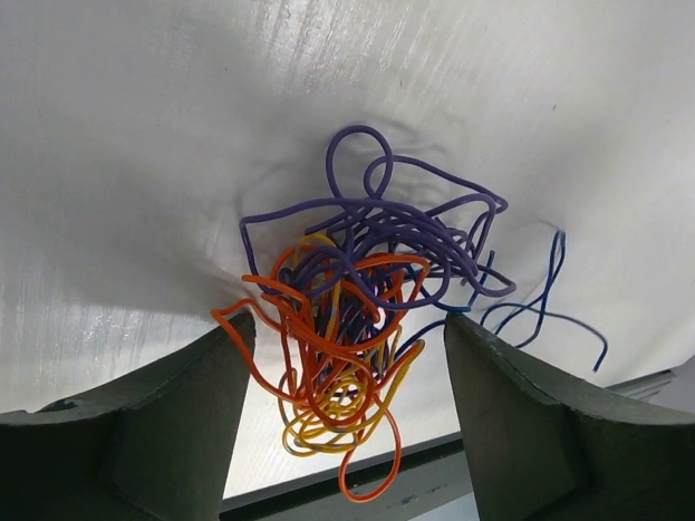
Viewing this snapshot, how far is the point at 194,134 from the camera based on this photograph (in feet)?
0.331

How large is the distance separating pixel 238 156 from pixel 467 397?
0.283 ft

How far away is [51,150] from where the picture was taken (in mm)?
90

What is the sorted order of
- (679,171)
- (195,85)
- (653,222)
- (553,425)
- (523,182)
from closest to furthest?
(553,425)
(195,85)
(523,182)
(679,171)
(653,222)

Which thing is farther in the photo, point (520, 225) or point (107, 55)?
point (520, 225)

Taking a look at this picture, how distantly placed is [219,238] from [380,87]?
0.060 m

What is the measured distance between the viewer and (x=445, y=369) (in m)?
0.255

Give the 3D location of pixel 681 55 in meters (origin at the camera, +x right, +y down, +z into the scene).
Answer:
(0.126, -0.077, 0.164)

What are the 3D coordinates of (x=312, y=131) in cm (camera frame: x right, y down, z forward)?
(-0.9, -3.3, 11.4)

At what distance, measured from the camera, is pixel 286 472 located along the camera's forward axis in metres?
0.247

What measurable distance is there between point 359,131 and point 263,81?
0.097 feet

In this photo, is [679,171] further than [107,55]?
Yes

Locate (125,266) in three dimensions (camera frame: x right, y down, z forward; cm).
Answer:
(-5.8, 0.1, 11.4)

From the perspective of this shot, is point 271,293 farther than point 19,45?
Yes

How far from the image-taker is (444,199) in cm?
15.5

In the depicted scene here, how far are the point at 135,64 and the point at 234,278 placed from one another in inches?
2.58

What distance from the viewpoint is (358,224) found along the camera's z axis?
127 mm

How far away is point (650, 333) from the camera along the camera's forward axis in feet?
1.419

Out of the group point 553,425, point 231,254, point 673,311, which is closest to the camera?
point 553,425

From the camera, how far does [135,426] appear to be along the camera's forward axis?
68 millimetres

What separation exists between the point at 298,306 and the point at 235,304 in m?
0.029

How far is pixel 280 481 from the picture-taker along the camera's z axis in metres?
0.251

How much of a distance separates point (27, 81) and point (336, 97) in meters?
0.064
